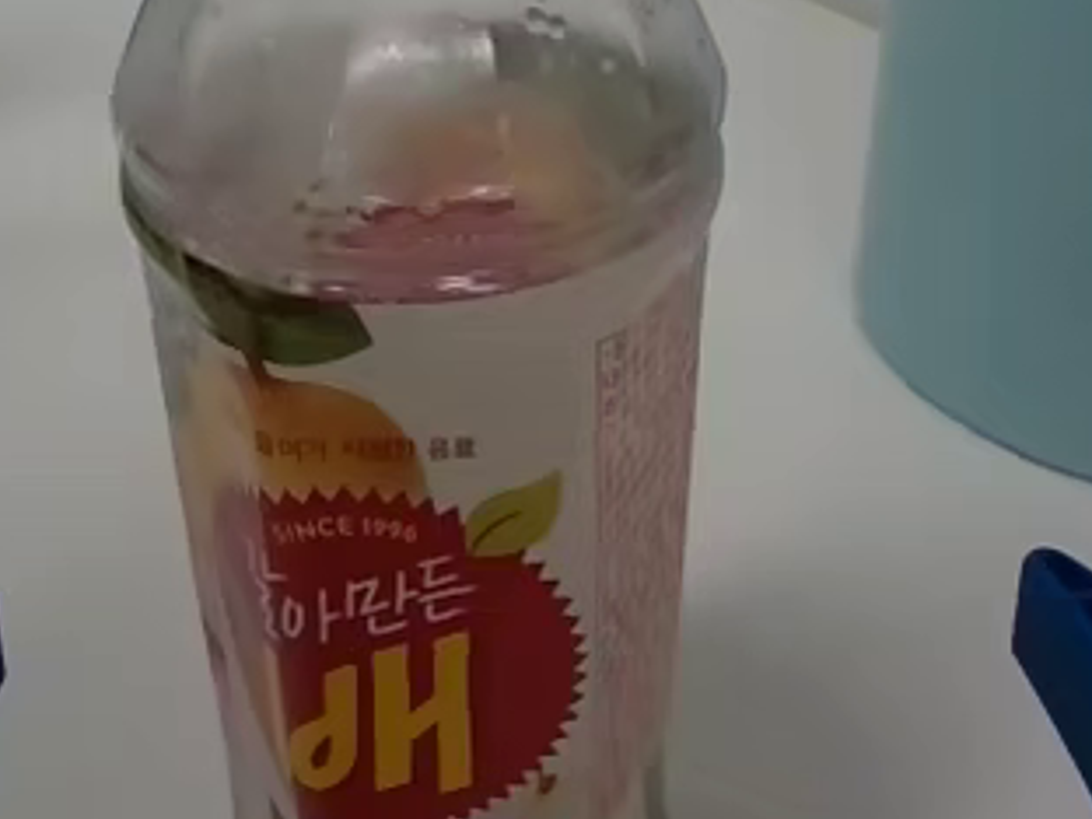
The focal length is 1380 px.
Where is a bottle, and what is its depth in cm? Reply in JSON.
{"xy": [428, 313], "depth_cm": 13.2}
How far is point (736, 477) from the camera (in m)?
0.32
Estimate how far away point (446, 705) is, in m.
0.16
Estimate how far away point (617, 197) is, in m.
0.14
